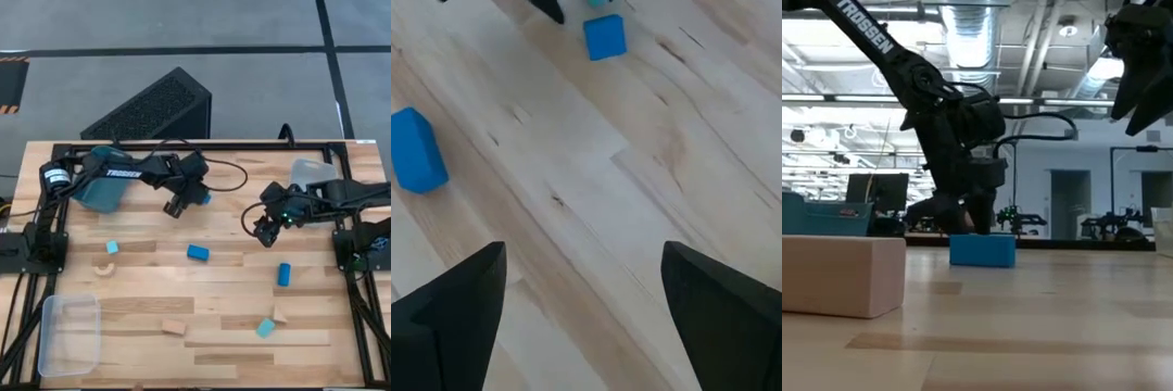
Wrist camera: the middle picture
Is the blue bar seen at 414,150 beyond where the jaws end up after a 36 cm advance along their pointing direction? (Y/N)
N
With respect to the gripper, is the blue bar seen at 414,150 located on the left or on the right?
left
